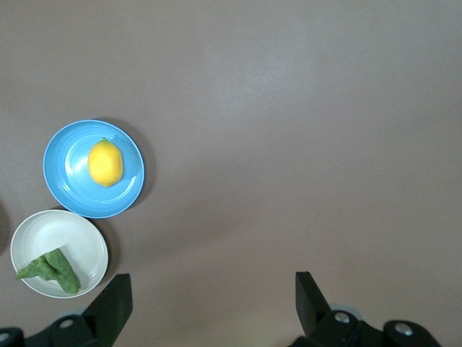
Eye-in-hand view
Say how the jaws should travel, in their own frame, to arrive at the lemon.
Options: 22.0 centimetres to the left, then 4.0 centimetres down, then 35.8 centimetres forward | 22.0 centimetres to the right, then 4.0 centimetres down, then 35.8 centimetres forward | 22.0 centimetres to the right, then 4.0 centimetres up, then 35.8 centimetres forward | 22.0 centimetres to the left, then 4.0 centimetres up, then 35.8 centimetres forward
22.0 centimetres to the left, then 4.0 centimetres up, then 35.8 centimetres forward
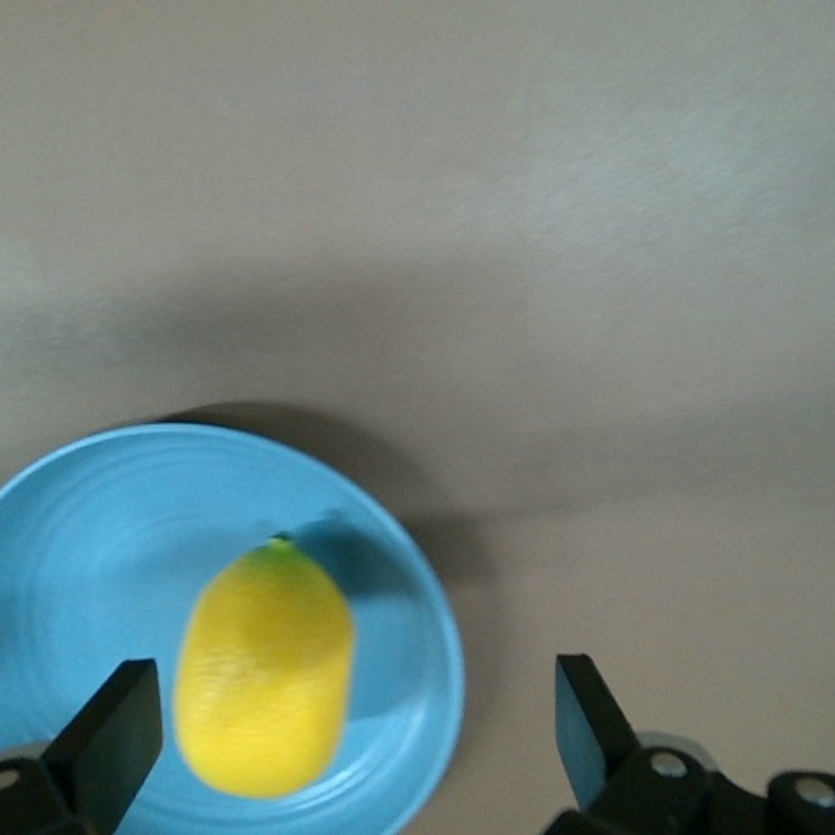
Say how the jaws should travel, in their own frame, to arrive at the yellow lemon.
Options: 3.2 centimetres to the left, then 2.4 centimetres down, then 4.5 centimetres forward | 3.2 centimetres to the right, then 2.4 centimetres down, then 4.5 centimetres forward | 3.2 centimetres to the right, then 2.4 centimetres up, then 4.5 centimetres forward | 3.2 centimetres to the left, then 2.4 centimetres up, then 4.5 centimetres forward
3.2 centimetres to the left, then 2.4 centimetres down, then 4.5 centimetres forward
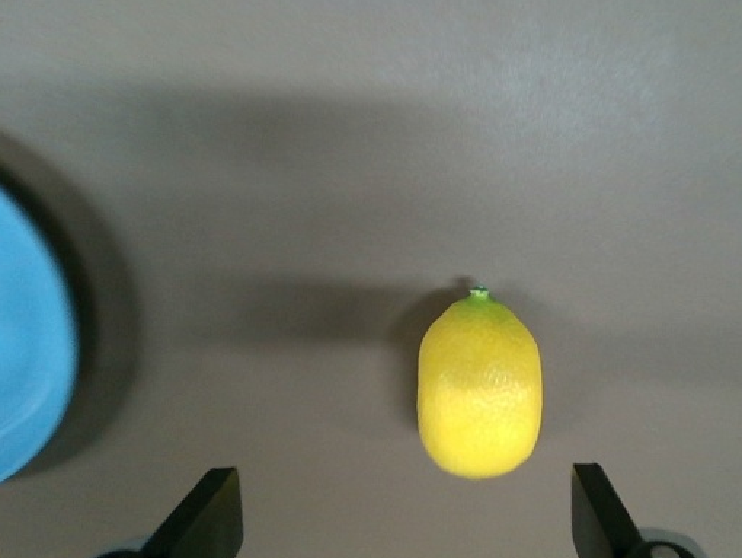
Say how the jaws should travel, in their own frame, to arrive at the lemon.
Options: 2.7 centimetres to the right, then 0.1 centimetres up, then 7.7 centimetres forward | 2.7 centimetres to the left, then 0.1 centimetres up, then 7.7 centimetres forward
2.7 centimetres to the right, then 0.1 centimetres up, then 7.7 centimetres forward
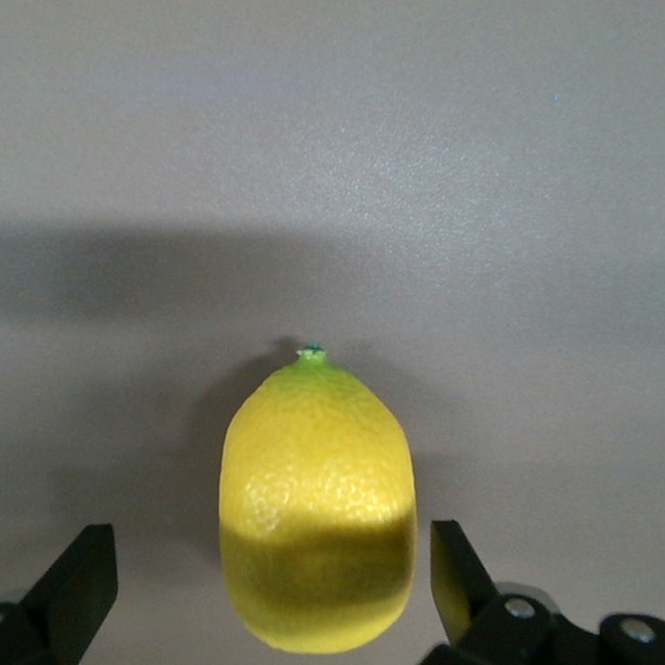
Say how the jaws should travel, in their own frame, to arrive at the oval lemon near x=317, y=507.
Options: 1.3 centimetres to the right, then 2.0 centimetres up, then 2.9 centimetres back | 1.3 centimetres to the right, then 2.0 centimetres down, then 2.9 centimetres back
1.3 centimetres to the right, then 2.0 centimetres up, then 2.9 centimetres back
